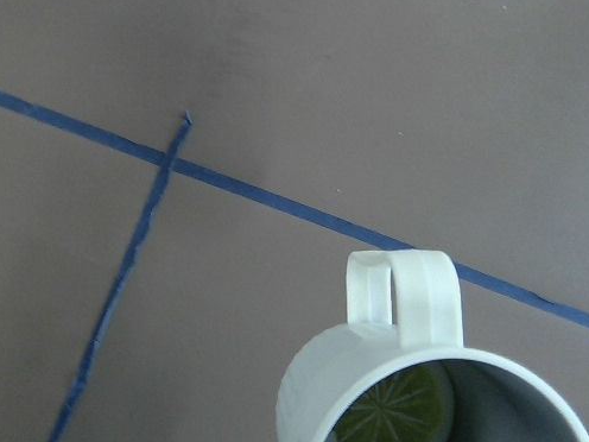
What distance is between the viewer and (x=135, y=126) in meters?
0.369

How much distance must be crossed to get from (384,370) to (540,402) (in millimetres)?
60

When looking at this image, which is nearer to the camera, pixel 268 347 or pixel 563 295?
pixel 268 347

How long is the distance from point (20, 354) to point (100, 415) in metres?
0.067

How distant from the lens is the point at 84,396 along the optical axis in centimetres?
37.1

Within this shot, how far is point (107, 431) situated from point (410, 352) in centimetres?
28.2

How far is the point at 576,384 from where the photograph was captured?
0.435 metres

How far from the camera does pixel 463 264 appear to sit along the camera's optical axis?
0.415 m

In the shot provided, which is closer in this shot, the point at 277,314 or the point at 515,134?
the point at 277,314

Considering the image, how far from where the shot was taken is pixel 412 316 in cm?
17.7

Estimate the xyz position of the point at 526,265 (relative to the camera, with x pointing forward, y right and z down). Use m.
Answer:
(0.424, 0.172, 0.033)

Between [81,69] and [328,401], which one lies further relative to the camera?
[81,69]

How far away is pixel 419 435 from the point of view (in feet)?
0.713

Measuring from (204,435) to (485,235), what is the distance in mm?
247

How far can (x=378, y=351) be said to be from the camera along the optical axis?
176 mm

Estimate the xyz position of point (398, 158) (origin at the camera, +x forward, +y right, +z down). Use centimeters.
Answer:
(40.3, 7.5, -4.5)

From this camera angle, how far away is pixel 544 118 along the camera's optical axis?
1.380 ft

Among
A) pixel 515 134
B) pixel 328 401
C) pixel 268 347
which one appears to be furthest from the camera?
pixel 515 134

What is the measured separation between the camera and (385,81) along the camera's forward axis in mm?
398

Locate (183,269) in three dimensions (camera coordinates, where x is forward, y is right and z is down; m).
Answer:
(0.379, -0.077, 0.033)

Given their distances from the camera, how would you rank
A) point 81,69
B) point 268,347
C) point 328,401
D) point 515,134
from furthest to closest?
point 515,134
point 268,347
point 81,69
point 328,401

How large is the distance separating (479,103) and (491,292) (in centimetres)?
13.9

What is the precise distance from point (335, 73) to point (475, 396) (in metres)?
0.251
